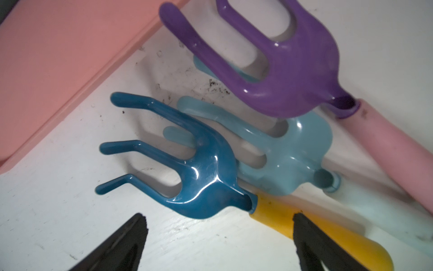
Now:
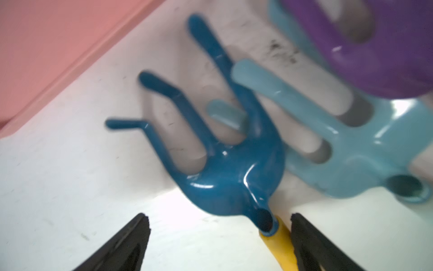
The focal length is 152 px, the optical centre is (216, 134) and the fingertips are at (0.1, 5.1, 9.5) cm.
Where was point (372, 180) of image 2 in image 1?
[300, 177]
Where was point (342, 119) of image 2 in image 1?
[268, 133]
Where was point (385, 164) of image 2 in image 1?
[305, 163]
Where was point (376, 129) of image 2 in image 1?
[293, 137]
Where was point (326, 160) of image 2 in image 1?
[263, 165]
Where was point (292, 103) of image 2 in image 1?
[230, 123]
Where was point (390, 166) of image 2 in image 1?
[309, 164]
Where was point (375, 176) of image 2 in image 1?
[301, 174]
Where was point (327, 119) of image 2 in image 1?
[257, 134]
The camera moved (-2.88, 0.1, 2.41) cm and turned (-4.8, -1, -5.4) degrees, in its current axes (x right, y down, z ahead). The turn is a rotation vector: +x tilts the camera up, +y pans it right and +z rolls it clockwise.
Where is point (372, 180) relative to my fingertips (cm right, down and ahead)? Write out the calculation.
In image 1: (300, 177)
Lens distortion: small
With the camera's turn undone = (300, 177) rotated by (4.8, 1, 5.4) degrees = (298, 172)
Shift in x = 298 - 372 = -74 px
Pixels from centre = 298 - 216 = 82 px
Depth = (focal length * move right - pixels from centre * move ahead) / shift = (152 * (-2.88) - 82 * 2.41) / (-74) = (-437.76 - 197.62) / (-74) = -635.38 / (-74) = 8.6 cm
Right of the camera: about 8.8 cm
Down from the camera: about 2.4 cm
From the fingertips = (right, down, depth) - fingertips = (8.8, 2.4, 8.6) - (0.1, 5.1, 9.5) = (8.7, -2.7, -0.9) cm
Would the fingertips close on that exact spot? no
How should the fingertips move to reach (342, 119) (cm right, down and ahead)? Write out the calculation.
In image 1: (268, 133)
Lens distortion: small
With the camera's turn undone = (268, 133) rotated by (4.8, 1, 5.4) degrees = (272, 125)
Shift in x = 272 - 342 = -70 px
Pixels from centre = 272 - 216 = 56 px
Depth = (focal length * move right - pixels from centre * move ahead) / shift = (152 * (-2.88) - 56 * 2.41) / (-70) = (-437.76 - 134.96) / (-70) = -572.72 / (-70) = 8.2 cm
Right of the camera = (x - centre x) * depth / focal length = (342 - 216) * 8.2 / 152 = 6.8 cm
Down from the camera = (y - centre y) * depth / focal length = (119 - 134) * 8.2 / 152 = -0.8 cm
From the fingertips = (right, down, depth) - fingertips = (6.8, -0.8, 8.2) - (0.1, 5.1, 9.5) = (6.7, -5.9, -1.3) cm
Would the fingertips close on that exact spot? no
